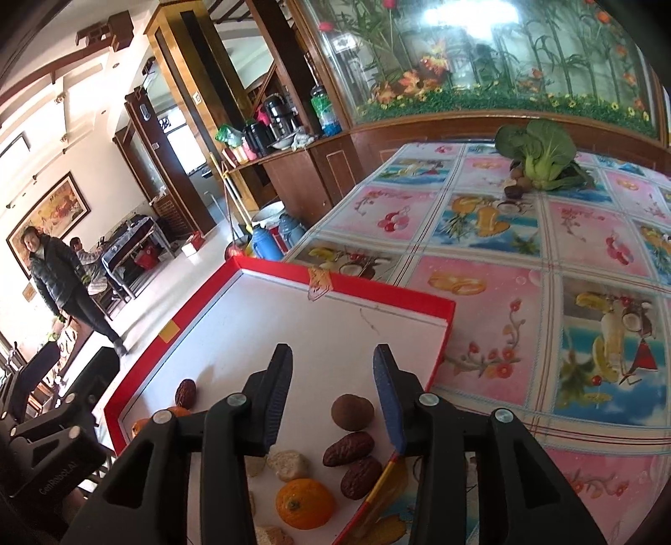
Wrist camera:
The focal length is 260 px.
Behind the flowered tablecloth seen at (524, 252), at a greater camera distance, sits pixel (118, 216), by 3023 mm.
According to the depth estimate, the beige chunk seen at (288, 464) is 119 mm from the camera.
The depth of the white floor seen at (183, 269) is 2565 mm.
